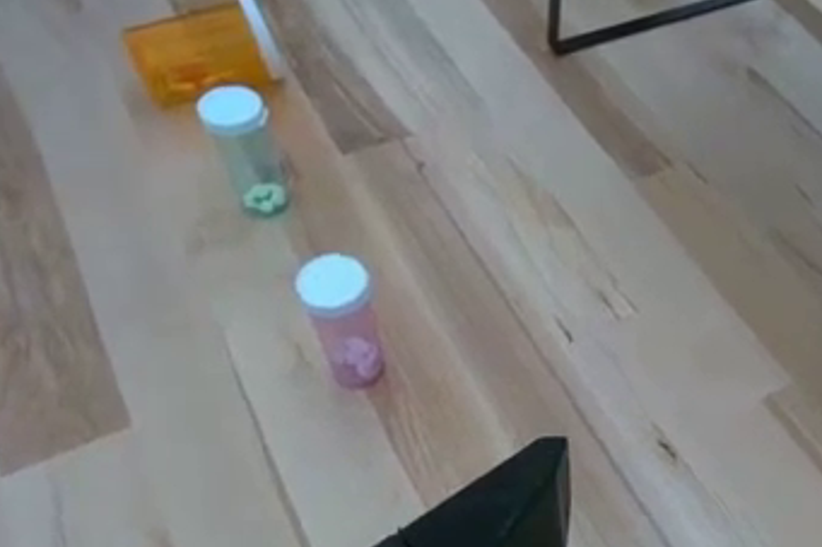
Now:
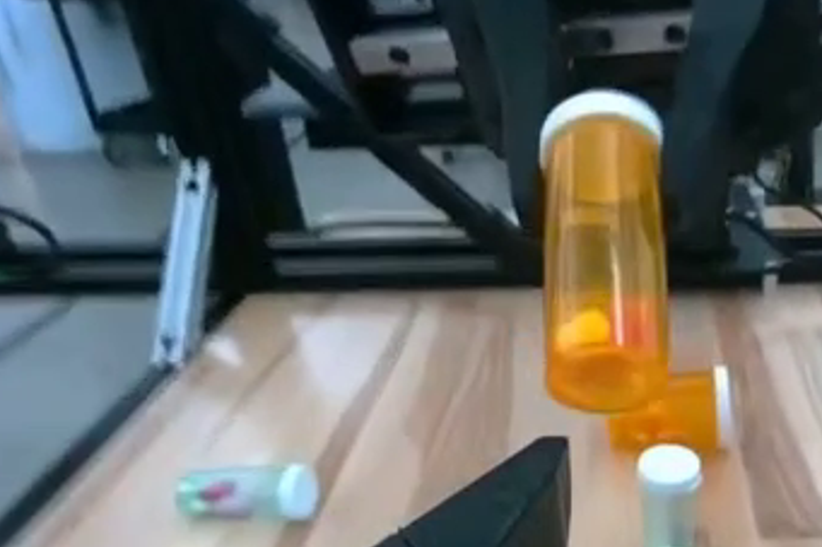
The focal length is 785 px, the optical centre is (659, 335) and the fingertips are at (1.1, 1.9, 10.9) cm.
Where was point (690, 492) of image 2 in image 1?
[260, 128]
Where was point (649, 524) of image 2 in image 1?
[232, 167]
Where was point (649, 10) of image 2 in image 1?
out of view
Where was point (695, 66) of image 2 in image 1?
out of view
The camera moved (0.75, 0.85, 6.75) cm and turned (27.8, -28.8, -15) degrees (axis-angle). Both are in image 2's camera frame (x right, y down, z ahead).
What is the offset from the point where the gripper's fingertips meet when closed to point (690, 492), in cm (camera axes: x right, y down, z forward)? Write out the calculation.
Same point in image 1: (260, 128)
Lens distortion: small, but the shift is too small to rely on once the turn is undone
Estimated depth ≈ 33.3 cm
Right of the camera = (x − centre x) × depth ÷ focal length = (690 − 659) × 33.3 ÷ 785 = 1.3 cm
Down from the camera = (y − centre y) × depth ÷ focal length = (492 − 335) × 33.3 ÷ 785 = 6.7 cm
From the fingertips = (right, down, depth) − fingertips = (1.3, 6.7, 33.3) − (1.1, 1.9, 10.9) = (0.2, 4.8, 22.4) cm
Between the fingers? no
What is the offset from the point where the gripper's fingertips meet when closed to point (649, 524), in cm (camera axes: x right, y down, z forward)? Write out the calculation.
Same point in image 1: (232, 167)
Lens distortion: small, but the shift is too small to rely on once the turn is undone
Estimated depth ≈ 34.9 cm
Right of the camera = (x − centre x) × depth ÷ focal length = (649 − 659) × 34.9 ÷ 785 = -0.4 cm
Down from the camera = (y − centre y) × depth ÷ focal length = (524 − 335) × 34.9 ÷ 785 = 8.4 cm
From the fingertips = (right, down, depth) − fingertips = (-0.4, 8.4, 34.9) − (1.1, 1.9, 10.9) = (-1.5, 6.5, 24.0) cm
Between the fingers? no
